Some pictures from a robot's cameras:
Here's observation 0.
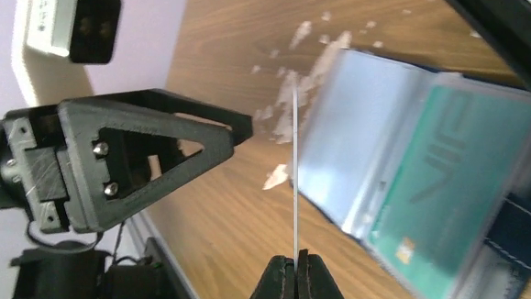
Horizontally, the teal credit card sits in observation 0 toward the right.
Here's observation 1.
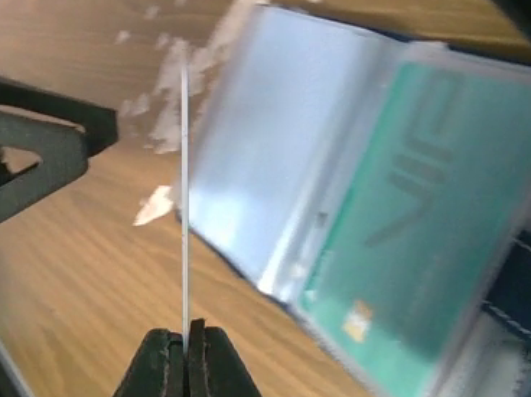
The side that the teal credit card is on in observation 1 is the right.
